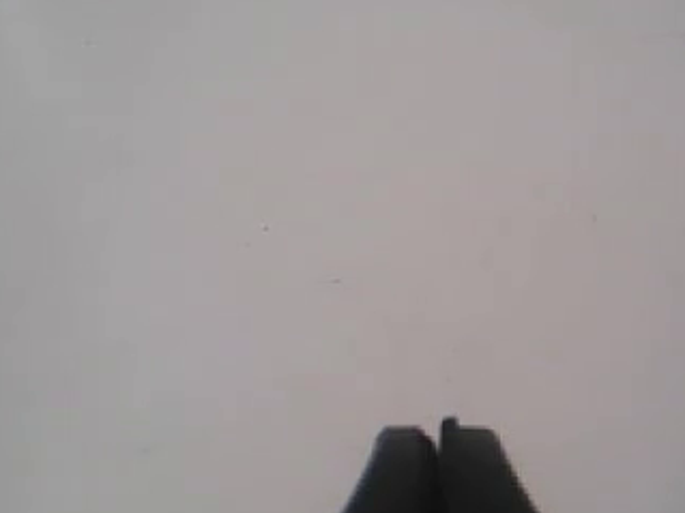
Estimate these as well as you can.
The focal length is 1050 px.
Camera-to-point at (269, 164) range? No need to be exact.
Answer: 390 millimeters
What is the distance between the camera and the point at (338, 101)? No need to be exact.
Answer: 414 millimeters
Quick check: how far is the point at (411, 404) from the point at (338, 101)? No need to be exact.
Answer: 156 millimeters
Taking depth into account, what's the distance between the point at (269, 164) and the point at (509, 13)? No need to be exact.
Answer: 135 millimeters
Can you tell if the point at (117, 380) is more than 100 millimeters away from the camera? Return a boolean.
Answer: true
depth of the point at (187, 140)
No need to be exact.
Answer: 405 millimeters
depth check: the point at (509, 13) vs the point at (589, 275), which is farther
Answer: the point at (509, 13)
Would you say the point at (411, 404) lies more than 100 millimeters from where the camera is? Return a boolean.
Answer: true
